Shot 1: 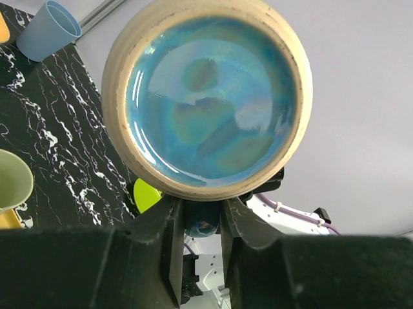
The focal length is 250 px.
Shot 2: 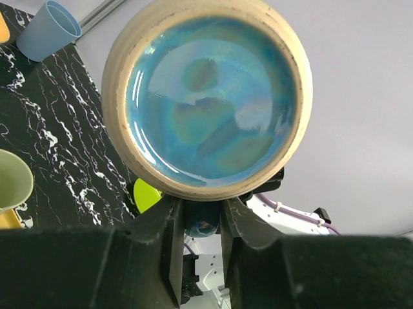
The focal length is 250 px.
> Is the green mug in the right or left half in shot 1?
left
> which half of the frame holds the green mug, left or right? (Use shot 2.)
left
